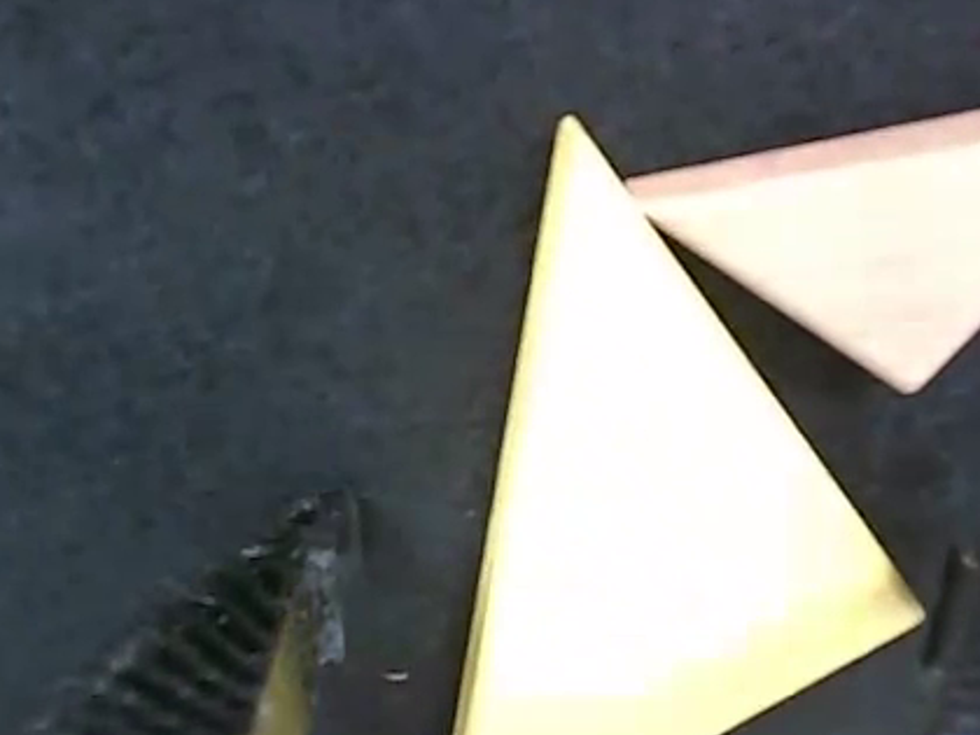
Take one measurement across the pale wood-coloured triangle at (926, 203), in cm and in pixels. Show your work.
Actual size ~ 2.2 cm
Edge pixels: (911, 122), (956, 351)
Apparent size = sqrt((956 - 911)**2 + (351 - 122)**2) = 233 px
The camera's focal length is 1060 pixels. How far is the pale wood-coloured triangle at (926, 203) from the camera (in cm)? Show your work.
Depth = focal length * actual size / apparent size = 1060 * 2.2 / 233 = 10.0 cm
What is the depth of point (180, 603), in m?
0.102
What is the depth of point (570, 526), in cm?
11.2
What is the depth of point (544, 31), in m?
0.095
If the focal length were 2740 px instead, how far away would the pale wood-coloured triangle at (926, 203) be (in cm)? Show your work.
Depth = focal length * actual size / apparent size = 2740 * 2.2 / 233 = 25.9 cm
